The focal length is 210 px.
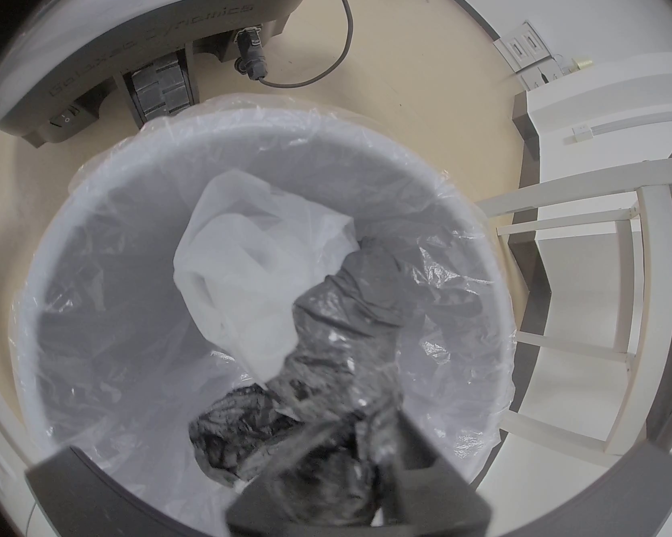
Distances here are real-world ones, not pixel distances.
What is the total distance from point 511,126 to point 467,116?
1.648ft

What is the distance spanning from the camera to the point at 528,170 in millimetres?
645

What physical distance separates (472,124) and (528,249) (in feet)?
1.498

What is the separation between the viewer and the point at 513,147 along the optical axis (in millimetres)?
681

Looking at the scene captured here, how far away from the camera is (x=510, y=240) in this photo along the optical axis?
1.801 ft

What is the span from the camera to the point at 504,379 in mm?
91

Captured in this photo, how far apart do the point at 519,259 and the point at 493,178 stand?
0.972ft

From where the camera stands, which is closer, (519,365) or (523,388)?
(523,388)

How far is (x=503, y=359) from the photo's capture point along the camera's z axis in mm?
92

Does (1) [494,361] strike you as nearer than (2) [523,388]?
Yes

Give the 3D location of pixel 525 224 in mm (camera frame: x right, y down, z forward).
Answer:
(524, -133, 445)

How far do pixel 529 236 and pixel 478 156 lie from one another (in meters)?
0.296

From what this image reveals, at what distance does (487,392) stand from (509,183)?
0.857 meters

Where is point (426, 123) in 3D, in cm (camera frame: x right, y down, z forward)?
(21.7, -36.6, 43.3)

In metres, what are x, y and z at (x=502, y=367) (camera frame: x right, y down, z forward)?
(0.099, 0.058, 0.093)

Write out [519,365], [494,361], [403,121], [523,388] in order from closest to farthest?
[494,361] < [403,121] < [523,388] < [519,365]

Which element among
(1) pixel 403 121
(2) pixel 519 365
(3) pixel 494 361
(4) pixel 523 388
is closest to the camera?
(3) pixel 494 361

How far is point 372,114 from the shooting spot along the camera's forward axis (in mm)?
366

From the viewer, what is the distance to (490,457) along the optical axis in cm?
38.7

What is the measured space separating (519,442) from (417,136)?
903 millimetres

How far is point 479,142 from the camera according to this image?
53.8 centimetres

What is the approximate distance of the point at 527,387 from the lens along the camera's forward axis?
445 millimetres
